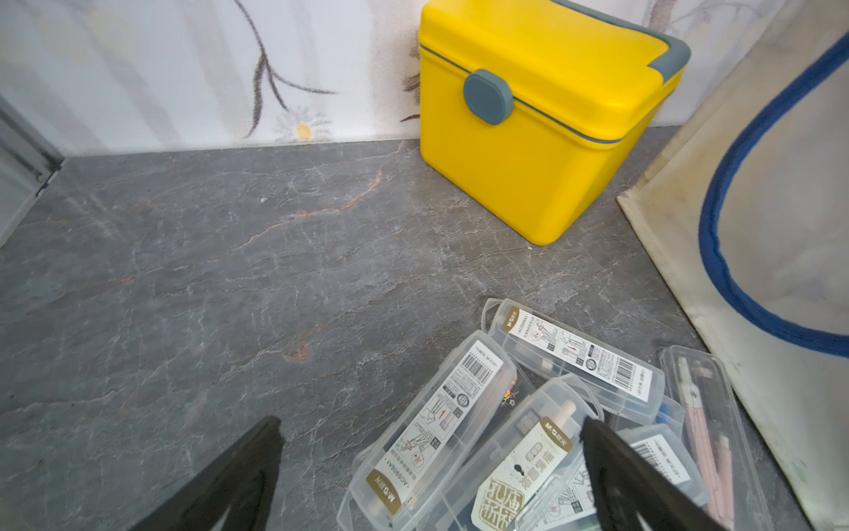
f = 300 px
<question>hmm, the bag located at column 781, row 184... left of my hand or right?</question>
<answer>right</answer>
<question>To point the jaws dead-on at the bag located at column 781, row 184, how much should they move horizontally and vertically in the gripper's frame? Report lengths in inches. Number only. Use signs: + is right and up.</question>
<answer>(9.4, 1.6)</answer>
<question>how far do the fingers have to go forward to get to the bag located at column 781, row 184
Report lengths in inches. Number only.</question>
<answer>5.5</answer>
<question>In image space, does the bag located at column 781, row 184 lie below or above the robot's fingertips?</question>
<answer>above</answer>
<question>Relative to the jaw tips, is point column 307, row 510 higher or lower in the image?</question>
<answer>lower</answer>
